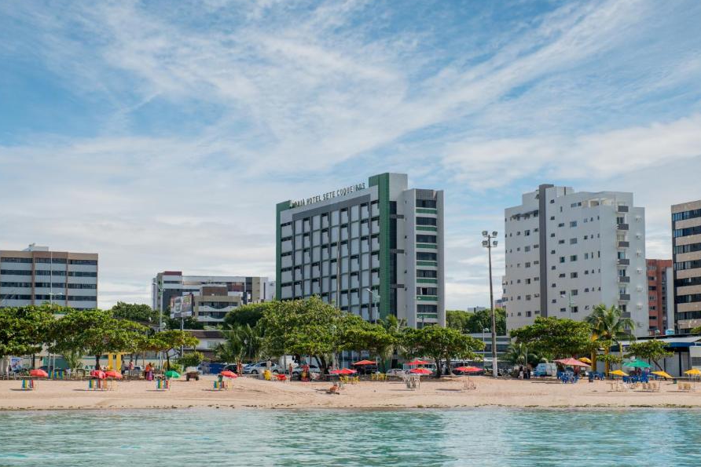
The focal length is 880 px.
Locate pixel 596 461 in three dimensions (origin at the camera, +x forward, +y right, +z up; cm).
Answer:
(3840, 1065, -990)

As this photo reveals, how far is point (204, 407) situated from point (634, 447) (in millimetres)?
34094

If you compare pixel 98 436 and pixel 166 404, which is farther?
pixel 166 404

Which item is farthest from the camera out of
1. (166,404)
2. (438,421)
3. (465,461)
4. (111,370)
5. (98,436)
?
(111,370)

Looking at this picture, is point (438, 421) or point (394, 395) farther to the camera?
point (394, 395)

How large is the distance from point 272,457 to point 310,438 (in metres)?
7.88

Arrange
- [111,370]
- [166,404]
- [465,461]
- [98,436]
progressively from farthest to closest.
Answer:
[111,370] > [166,404] > [98,436] > [465,461]

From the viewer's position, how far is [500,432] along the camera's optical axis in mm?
49659

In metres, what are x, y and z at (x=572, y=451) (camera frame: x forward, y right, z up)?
(41.42, 10.39, -10.24)

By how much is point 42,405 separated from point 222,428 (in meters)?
20.3

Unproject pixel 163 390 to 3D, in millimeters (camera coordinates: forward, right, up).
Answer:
(74794, -15894, -13392)

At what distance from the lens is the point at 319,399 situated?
72.7 meters

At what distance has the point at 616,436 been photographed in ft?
158

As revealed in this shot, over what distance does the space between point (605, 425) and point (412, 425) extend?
467 inches

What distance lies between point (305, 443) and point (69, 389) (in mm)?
35783

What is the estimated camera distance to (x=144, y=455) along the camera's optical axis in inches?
1521

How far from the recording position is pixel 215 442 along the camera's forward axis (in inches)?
1733

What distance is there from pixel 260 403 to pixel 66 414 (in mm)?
16375

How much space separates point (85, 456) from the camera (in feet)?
125

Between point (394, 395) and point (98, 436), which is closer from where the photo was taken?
point (98, 436)

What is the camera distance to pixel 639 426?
178ft

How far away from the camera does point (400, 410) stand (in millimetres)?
66330

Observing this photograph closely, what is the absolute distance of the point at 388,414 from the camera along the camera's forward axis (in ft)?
208
